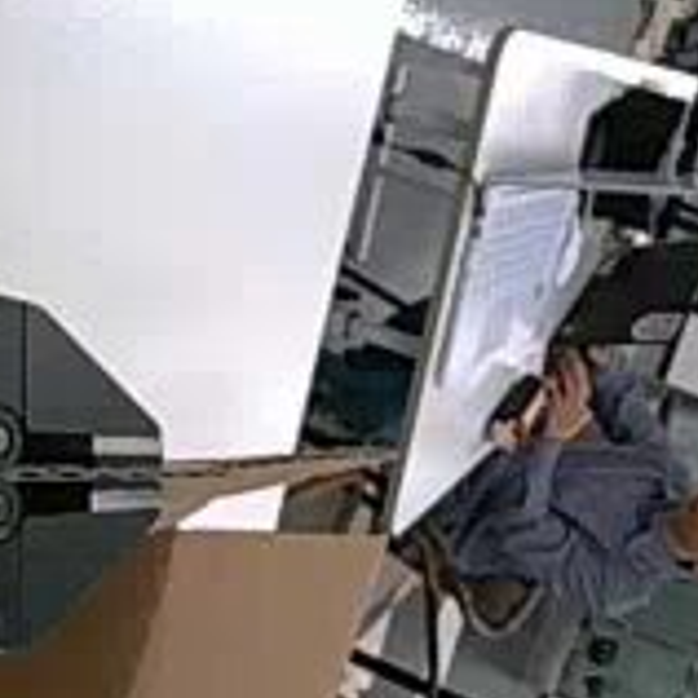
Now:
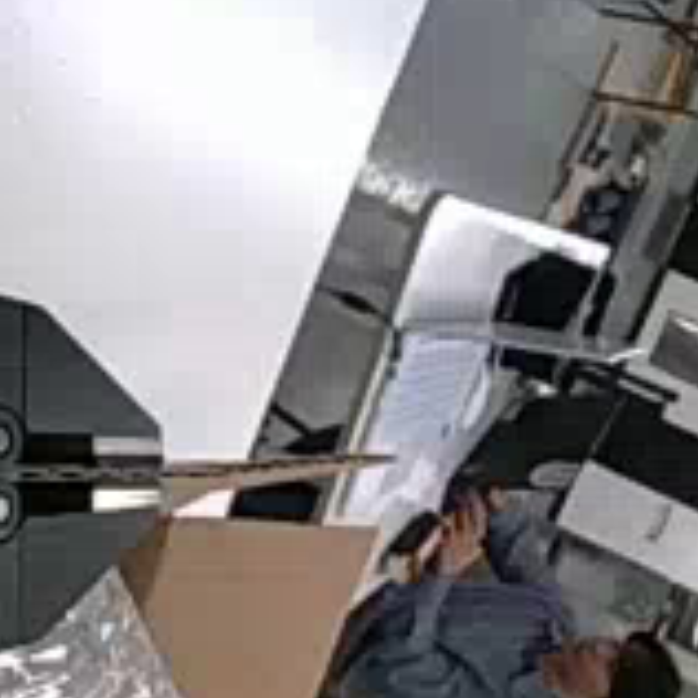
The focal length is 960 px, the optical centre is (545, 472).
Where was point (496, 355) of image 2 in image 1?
[587, 204]
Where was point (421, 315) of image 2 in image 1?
[502, 167]
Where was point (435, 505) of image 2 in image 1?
[536, 368]
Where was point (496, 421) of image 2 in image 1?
[593, 277]
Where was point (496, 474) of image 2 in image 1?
[597, 332]
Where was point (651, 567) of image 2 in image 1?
out of view
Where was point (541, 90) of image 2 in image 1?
out of view
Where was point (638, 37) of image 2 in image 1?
out of view
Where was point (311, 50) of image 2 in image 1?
out of view
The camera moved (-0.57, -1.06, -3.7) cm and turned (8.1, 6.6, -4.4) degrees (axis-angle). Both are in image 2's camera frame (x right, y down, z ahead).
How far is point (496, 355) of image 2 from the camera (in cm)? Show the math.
Match in image 1: (587, 204)
Lens distortion: small
Without the rotation = (587, 204) rotated by (-8.1, -6.6, 4.4) degrees = (491, 345)
Parallax in y = 345 - 355 = -10 px
Pixels from centre = 345 - 472 = -127 px
Depth = (focal length * move down - pixels from centre * move ahead) / parallax = (960 * (-1.06) - (-127) * (-3.7)) / (-10) = (-1017.6 - 469.9) / (-10) = -1487.5 / (-10) = 148.8 cm
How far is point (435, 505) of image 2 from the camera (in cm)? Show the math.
Match in image 1: (536, 368)
Lens distortion: small
Without the rotation = (536, 368) rotated by (-8.1, -6.6, 4.4) degrees = (428, 499)
Parallax in x = 428 - 435 = -7 px, too small to triangulate
Depth by eye ≈ 157.5 cm
